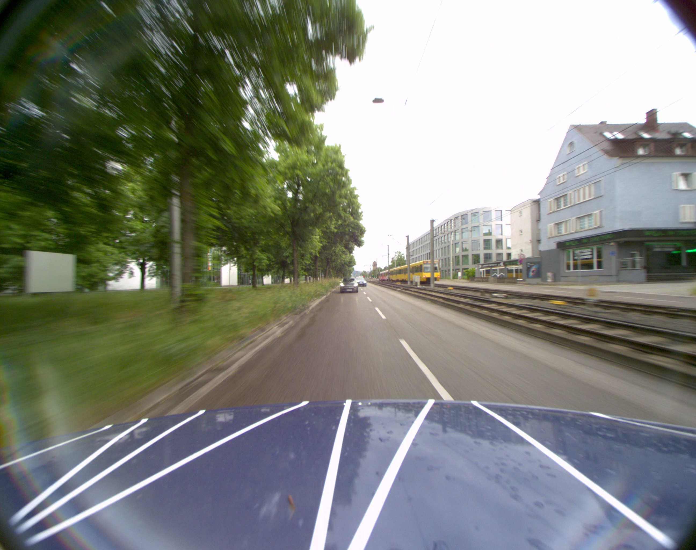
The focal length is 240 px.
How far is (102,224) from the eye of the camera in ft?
26.4

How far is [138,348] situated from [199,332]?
2.81 ft

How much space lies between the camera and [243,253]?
19776 millimetres

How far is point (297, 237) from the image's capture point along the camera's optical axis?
15241 millimetres

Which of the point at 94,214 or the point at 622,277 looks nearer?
the point at 94,214

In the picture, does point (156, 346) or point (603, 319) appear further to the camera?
point (603, 319)

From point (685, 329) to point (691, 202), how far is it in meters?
29.4

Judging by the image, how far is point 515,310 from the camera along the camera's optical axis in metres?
10.00

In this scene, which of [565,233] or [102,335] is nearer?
[102,335]

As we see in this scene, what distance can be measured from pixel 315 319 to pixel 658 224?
3353cm

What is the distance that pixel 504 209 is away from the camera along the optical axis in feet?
197

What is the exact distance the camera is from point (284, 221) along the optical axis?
14182mm

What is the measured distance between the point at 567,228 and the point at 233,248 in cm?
3564

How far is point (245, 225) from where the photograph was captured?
14893 mm

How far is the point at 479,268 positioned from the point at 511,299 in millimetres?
36883

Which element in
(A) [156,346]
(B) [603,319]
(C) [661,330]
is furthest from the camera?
(B) [603,319]

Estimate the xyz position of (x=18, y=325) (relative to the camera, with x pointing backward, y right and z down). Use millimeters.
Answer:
(-5961, -8071, 1156)

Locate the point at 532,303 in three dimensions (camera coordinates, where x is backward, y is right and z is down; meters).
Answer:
(-12.65, 9.46, 1.31)

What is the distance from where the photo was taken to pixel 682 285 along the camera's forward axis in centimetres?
1737

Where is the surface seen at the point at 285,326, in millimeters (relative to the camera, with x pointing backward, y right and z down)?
(-7940, -2071, 1570)

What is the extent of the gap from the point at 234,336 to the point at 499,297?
14.6 meters

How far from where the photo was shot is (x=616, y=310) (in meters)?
9.20

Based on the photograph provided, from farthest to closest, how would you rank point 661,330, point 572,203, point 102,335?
1. point 572,203
2. point 661,330
3. point 102,335
